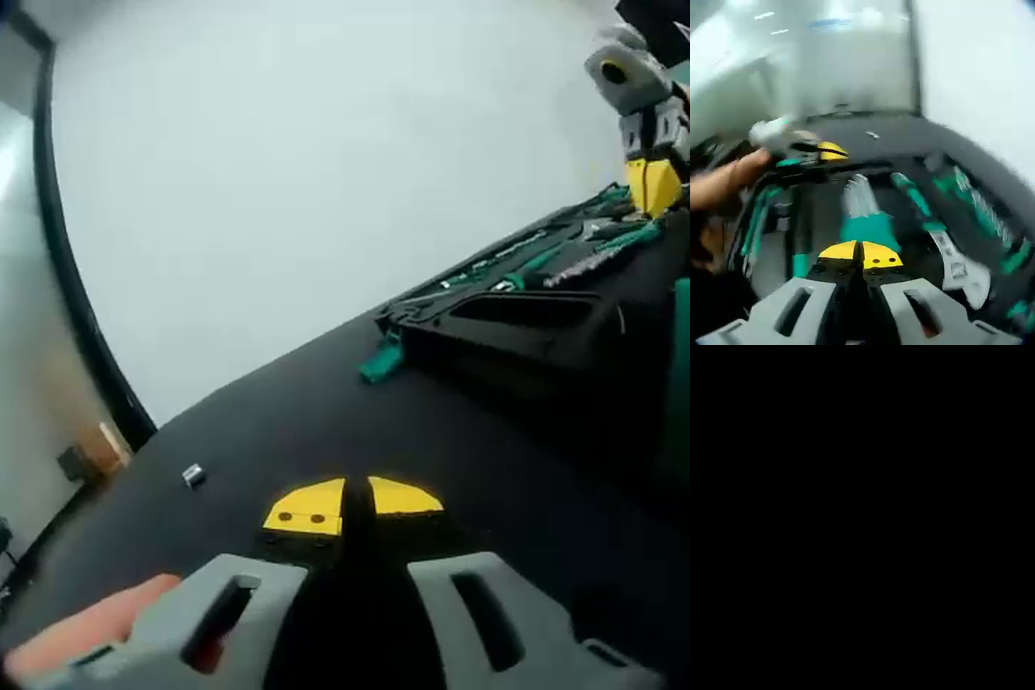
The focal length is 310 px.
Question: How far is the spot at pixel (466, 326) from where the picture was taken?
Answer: About 15.7 centimeters.

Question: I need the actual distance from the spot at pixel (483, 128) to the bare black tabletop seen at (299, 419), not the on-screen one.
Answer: About 78.5 centimeters.

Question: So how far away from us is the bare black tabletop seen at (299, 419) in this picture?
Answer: About 24.5 centimeters.

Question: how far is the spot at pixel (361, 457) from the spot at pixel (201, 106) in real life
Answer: About 73.1 centimeters.

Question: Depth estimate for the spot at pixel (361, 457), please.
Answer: About 15.4 centimeters.

